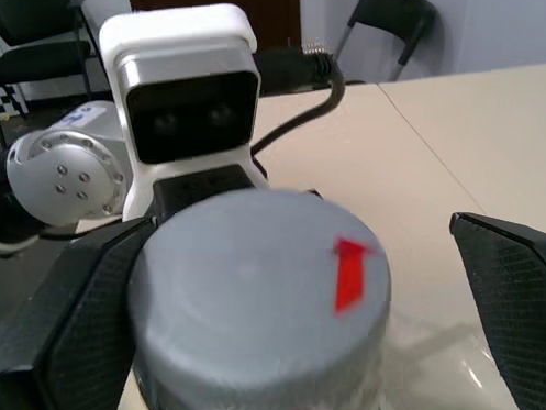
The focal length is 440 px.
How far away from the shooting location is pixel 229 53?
0.130 meters

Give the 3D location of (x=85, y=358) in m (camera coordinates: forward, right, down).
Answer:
(0.063, -0.027, 0.022)

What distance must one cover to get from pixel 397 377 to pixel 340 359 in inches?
10.16

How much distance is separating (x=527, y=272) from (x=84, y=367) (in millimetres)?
73

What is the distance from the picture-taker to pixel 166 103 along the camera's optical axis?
0.128 m

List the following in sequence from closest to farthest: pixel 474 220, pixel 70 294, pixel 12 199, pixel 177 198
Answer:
pixel 70 294, pixel 474 220, pixel 177 198, pixel 12 199

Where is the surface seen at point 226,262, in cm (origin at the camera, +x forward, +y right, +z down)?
(7.9, -0.8, 1.0)

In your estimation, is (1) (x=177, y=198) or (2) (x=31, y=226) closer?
(1) (x=177, y=198)

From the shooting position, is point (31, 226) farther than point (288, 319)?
Yes

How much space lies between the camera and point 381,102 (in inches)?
24.88

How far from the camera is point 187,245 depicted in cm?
8.3

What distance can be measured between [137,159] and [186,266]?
79 millimetres

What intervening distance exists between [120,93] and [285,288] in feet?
0.282

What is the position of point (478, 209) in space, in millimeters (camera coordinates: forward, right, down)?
(430, 205, 4)

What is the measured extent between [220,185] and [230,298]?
0.083 meters

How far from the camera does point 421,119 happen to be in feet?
1.931

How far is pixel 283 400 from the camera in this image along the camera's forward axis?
6.5 centimetres

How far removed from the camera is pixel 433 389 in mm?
287

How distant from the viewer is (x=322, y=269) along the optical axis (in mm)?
77

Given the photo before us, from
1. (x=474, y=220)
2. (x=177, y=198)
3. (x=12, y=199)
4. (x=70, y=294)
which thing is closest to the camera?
(x=70, y=294)

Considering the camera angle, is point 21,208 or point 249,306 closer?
point 249,306

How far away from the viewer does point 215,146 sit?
154 mm
